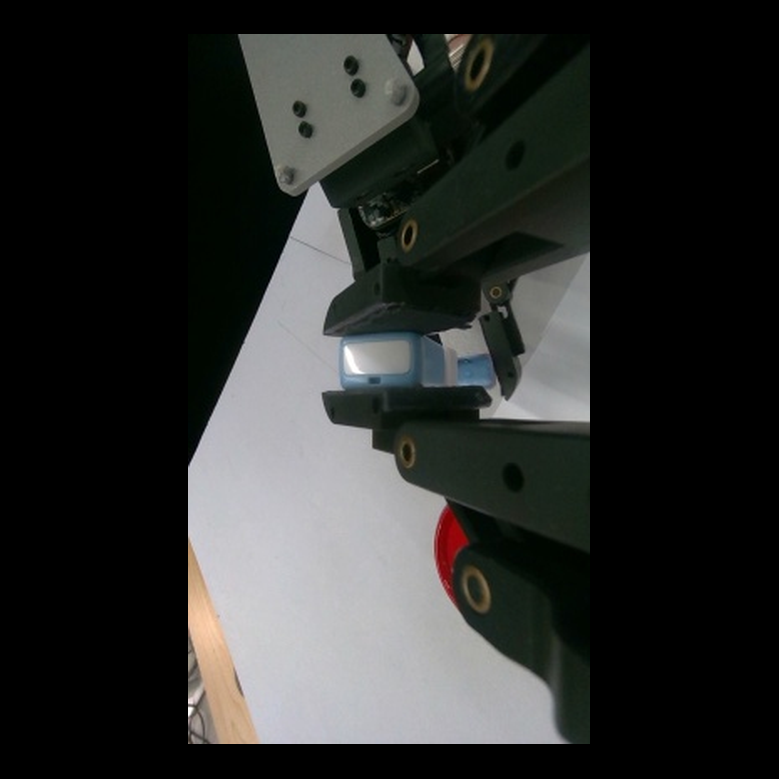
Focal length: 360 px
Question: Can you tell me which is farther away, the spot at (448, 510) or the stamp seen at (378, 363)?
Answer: the spot at (448, 510)

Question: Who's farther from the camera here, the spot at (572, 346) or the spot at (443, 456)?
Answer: the spot at (572, 346)

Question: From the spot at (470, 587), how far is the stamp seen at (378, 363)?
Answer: 0.063 metres

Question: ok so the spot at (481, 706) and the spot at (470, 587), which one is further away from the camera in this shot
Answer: the spot at (481, 706)

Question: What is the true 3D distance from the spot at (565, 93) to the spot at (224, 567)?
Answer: 0.460 metres

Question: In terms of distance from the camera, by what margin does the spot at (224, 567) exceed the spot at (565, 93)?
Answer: 0.344 metres

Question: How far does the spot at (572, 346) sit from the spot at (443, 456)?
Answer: 0.170 metres

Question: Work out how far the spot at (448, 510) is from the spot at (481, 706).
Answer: 0.105 metres

